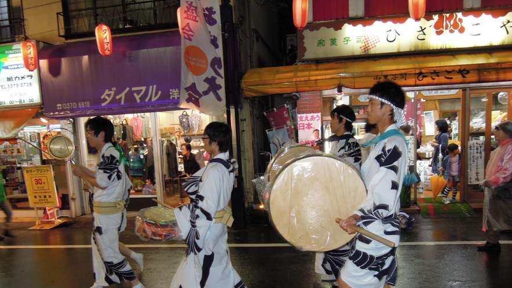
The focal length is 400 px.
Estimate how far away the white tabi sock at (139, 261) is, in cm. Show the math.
Edge pixels: (131, 252), (143, 268)
Actual size ≈ 21.2 cm
Size in pixels = √((143 - 131)² + (268 - 252)²) = 20 px
Distance = focal length × actual size / size in pixels = 400 × 21.2 / 20 = 424.0 cm
